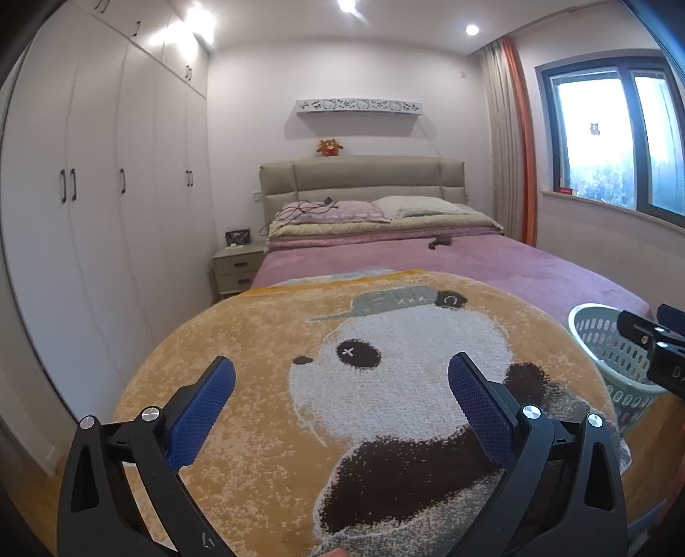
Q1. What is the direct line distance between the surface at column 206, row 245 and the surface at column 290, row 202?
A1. The 3D distance between the surface at column 206, row 245 and the surface at column 290, row 202 comes to 0.81 metres.

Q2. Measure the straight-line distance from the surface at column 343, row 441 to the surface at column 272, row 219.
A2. The straight-line distance between the surface at column 343, row 441 and the surface at column 272, row 219 is 2.11 metres.

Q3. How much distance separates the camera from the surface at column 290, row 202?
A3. The distance between the lens and the surface at column 290, row 202 is 2.05 metres.

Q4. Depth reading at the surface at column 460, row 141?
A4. Seen from the camera, the surface at column 460, row 141 lies at a depth of 2.26 metres.

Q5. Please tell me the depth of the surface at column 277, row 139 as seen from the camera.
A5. Measured from the camera, the surface at column 277, row 139 is 2.08 metres away.

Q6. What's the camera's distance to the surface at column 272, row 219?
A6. The surface at column 272, row 219 is at a depth of 2.10 metres.

